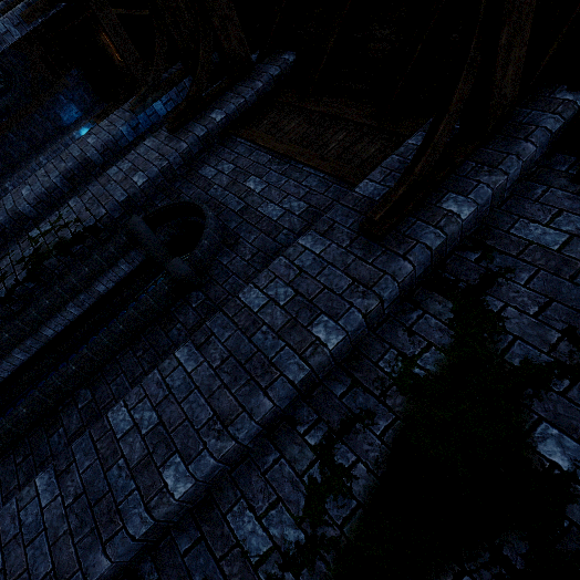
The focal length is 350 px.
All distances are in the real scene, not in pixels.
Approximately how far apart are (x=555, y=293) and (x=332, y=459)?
6.42 ft

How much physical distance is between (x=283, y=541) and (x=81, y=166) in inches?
260

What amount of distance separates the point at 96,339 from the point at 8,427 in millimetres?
1162

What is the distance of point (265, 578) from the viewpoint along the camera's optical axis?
7.02 feet

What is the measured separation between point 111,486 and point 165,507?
50 centimetres

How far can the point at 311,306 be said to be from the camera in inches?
112

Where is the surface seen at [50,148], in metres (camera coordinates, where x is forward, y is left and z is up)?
(16.31, 11.40, 6.68)

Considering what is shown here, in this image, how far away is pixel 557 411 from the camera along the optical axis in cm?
223

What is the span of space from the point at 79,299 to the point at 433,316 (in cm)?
401

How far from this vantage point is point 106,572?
7.30 ft

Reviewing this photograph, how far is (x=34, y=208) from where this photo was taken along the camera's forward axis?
5.98 m

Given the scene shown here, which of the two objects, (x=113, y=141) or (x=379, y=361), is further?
(x=113, y=141)

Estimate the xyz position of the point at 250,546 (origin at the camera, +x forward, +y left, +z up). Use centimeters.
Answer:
(226, 26, -170)

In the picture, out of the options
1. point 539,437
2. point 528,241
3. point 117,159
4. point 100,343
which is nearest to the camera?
point 539,437

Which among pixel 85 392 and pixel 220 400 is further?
pixel 85 392

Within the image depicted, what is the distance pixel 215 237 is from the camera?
3909 millimetres

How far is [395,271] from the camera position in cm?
280

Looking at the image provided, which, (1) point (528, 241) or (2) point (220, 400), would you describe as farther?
(1) point (528, 241)

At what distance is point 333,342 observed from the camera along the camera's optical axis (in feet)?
8.66

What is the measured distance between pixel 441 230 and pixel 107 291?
396cm

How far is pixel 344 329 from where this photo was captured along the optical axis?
2666mm

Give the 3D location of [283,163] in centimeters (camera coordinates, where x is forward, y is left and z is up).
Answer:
(456, 9, 159)

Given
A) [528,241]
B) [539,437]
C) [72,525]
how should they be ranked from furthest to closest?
[528,241], [72,525], [539,437]
